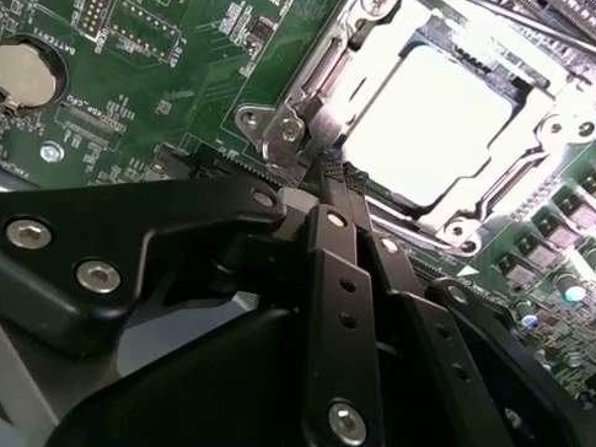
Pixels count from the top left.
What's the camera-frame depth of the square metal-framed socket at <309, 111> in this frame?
about 15.1 centimetres
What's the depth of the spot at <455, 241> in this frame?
about 17.8 centimetres
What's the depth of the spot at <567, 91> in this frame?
about 14.9 centimetres
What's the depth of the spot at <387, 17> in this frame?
about 13.5 centimetres
